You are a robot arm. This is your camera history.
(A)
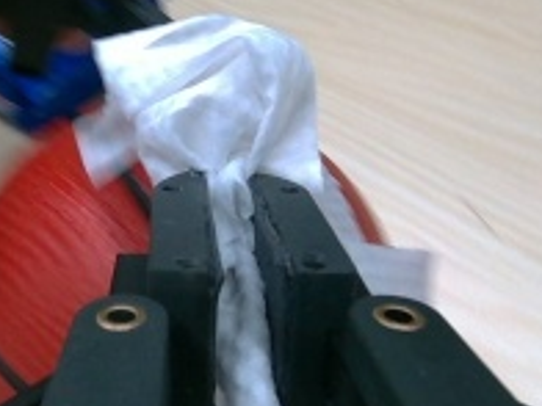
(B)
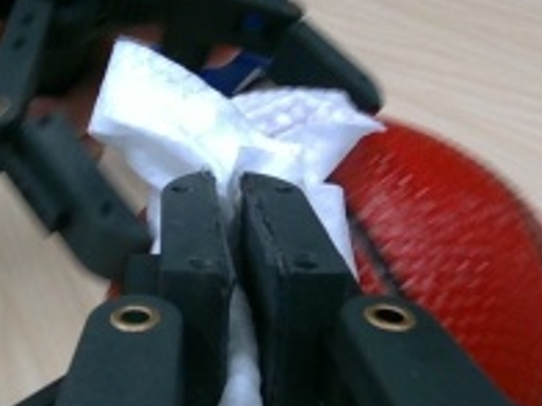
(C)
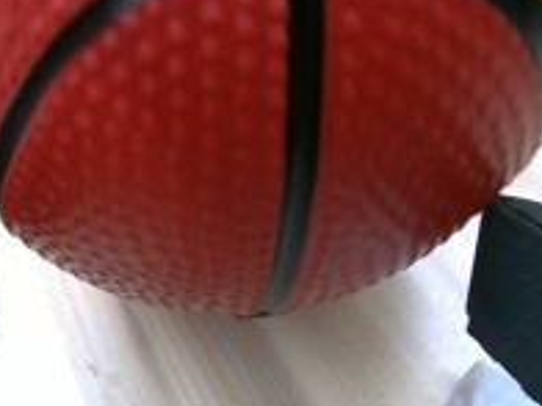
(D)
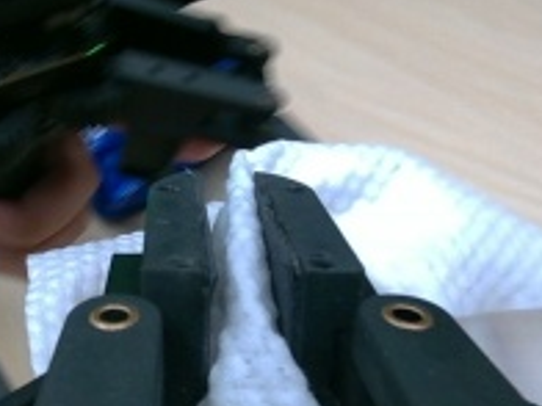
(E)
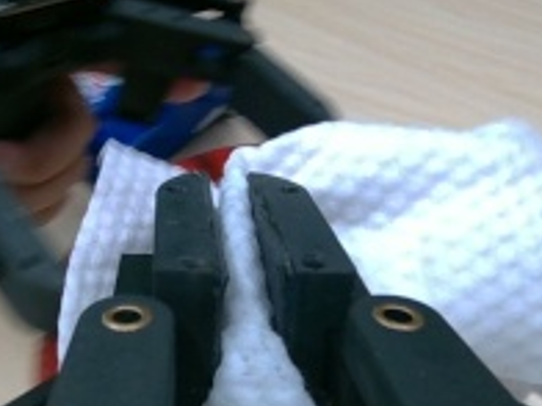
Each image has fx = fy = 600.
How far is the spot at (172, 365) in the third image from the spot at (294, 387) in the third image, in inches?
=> 1.2
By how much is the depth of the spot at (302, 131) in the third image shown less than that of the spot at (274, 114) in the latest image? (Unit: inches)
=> 4.7
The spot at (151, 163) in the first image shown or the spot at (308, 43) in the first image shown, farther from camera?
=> spot at (308, 43) in the first image shown
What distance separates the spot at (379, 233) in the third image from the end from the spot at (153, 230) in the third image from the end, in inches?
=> 1.1
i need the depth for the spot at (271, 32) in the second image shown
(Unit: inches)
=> 7.7
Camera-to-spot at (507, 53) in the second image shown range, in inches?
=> 15.8
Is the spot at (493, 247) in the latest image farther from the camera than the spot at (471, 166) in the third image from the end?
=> yes
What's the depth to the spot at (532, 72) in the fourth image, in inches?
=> 16.0
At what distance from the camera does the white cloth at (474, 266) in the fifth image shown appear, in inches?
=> 4.8
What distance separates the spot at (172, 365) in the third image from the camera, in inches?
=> 5.8
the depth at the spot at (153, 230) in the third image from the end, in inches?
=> 3.1
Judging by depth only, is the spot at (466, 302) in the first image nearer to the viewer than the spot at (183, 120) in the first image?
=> no
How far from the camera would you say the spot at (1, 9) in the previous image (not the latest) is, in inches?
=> 5.5
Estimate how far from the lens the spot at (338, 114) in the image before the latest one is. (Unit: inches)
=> 15.2
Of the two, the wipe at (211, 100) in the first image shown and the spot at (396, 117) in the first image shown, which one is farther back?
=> spot at (396, 117) in the first image shown
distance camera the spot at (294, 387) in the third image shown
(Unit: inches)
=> 5.7
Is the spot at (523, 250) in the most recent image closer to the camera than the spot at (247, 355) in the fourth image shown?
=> no
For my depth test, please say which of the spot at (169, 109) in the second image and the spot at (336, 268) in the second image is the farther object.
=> spot at (169, 109) in the second image
